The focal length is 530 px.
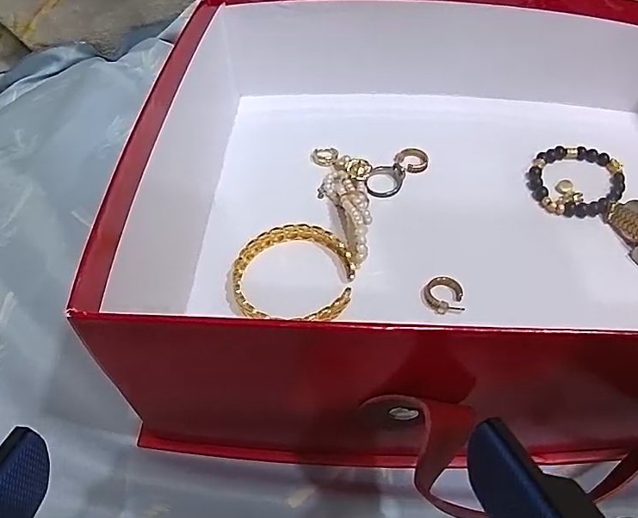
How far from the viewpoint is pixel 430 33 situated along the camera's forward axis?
12.09 inches

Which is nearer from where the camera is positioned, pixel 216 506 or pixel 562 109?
pixel 216 506

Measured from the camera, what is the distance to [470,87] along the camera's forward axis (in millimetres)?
336

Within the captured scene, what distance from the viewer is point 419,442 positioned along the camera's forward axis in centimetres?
18.1

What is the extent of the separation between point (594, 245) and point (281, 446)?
0.636 feet

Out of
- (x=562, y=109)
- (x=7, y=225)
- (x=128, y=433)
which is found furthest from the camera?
(x=562, y=109)

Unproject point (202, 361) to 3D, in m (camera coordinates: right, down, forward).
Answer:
(-0.032, 0.029, 0.144)

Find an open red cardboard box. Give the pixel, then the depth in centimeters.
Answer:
(426, 367), 14.0 centimeters

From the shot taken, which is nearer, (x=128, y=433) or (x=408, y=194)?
(x=128, y=433)

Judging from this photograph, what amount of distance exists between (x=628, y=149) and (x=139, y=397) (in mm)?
329

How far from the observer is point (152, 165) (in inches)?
7.91

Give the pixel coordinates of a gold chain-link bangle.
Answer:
(291, 274)

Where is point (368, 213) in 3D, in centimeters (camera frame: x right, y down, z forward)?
(2.5, -2.3, 27.2)

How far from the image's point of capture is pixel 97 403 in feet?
0.694

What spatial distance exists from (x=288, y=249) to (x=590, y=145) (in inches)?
8.37

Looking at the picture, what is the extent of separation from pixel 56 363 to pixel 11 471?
0.158m

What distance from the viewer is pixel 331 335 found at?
0.431ft

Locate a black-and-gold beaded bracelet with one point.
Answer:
(572, 180)

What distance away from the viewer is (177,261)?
22.9 centimetres

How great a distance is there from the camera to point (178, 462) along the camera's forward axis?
0.192 meters
